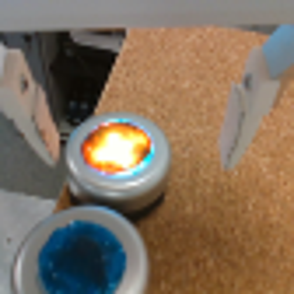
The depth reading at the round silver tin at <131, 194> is 216 millimeters.
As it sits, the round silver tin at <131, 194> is 40 millimeters tall.
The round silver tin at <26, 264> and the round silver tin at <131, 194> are 67 millimeters apart.
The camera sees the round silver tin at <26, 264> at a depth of 179 millimeters.
